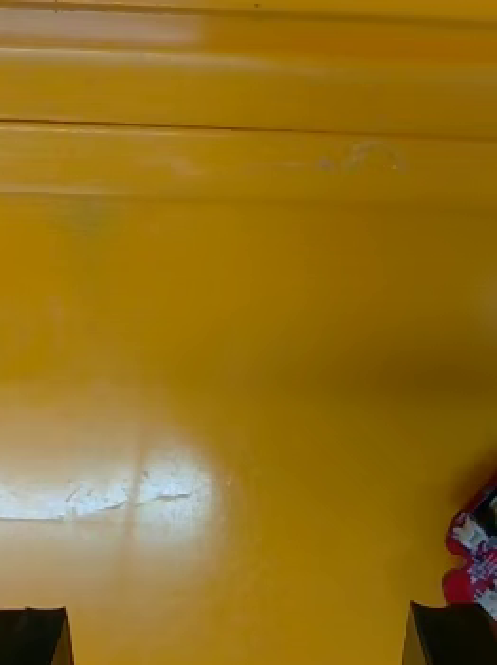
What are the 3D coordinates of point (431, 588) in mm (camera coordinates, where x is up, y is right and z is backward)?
(-94, 67, -282)

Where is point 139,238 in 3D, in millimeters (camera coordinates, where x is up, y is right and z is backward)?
(29, -33, -224)

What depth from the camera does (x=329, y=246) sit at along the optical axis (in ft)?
0.738

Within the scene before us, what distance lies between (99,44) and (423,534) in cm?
20.2

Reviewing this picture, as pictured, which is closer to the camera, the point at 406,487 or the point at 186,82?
the point at 186,82

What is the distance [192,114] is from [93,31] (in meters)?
0.041

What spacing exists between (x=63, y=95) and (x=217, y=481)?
0.155m

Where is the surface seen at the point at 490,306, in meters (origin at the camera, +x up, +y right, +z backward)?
(0.008, 0.076, -0.233)

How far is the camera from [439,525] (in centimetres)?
26.9

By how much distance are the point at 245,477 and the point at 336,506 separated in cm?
3.4

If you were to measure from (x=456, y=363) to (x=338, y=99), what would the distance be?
12.2 centimetres

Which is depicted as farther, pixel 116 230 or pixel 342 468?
pixel 342 468

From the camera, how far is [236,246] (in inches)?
8.85

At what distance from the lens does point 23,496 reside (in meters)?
0.265

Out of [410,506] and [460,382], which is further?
[410,506]

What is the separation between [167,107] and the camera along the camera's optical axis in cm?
14.6

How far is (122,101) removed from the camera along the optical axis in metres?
0.146

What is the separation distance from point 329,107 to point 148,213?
88 mm

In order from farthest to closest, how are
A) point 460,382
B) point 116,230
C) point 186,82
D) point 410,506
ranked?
point 410,506 > point 460,382 > point 116,230 > point 186,82

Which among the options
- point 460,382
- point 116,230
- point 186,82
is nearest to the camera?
point 186,82

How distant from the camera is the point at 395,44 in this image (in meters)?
0.165

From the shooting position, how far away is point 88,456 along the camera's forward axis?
257 millimetres

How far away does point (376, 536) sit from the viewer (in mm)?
272
